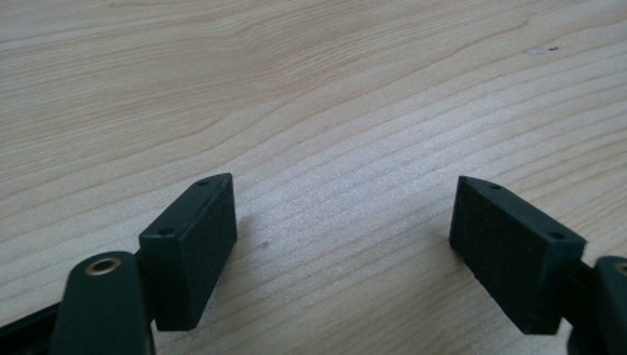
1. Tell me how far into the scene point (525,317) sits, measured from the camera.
Around 65 mm.
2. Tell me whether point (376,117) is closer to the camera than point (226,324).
no
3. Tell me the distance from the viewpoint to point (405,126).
130 mm from the camera.
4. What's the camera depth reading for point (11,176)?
About 117 mm.
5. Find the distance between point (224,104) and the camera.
134 mm.
